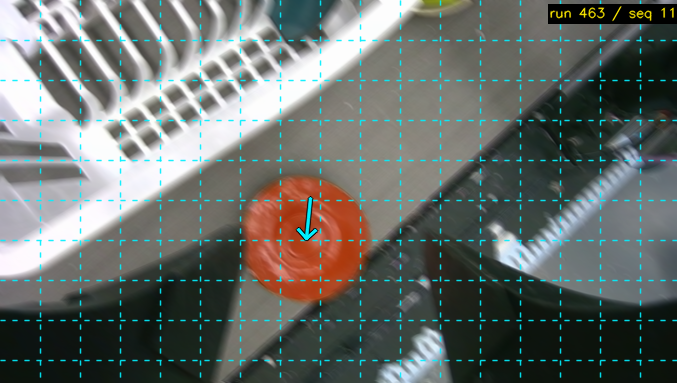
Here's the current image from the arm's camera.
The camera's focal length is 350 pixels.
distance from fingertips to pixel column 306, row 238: 18.3 centimeters
